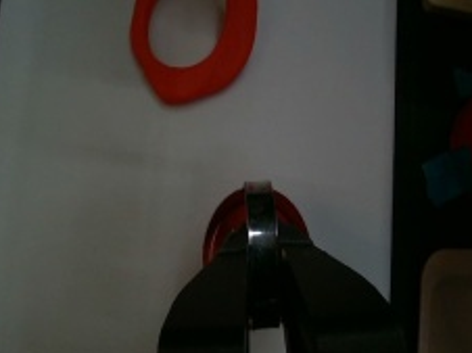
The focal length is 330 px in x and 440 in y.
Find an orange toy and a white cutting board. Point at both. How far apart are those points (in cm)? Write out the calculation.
Orange toy: pixel (234, 46), depth ≈ 21.1 cm
White cutting board: pixel (97, 199), depth ≈ 20.9 cm
Difference across the image ≈ 11.5 cm
Depth difference = 21.1 - 20.9 = 0.2 cm
Straight-line distance = √(difference across the image² + depth difference²) = √(11.5² + 0.2²) = 11.5 cm
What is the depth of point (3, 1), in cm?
21.9
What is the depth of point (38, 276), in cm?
20.3
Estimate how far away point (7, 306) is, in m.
0.20
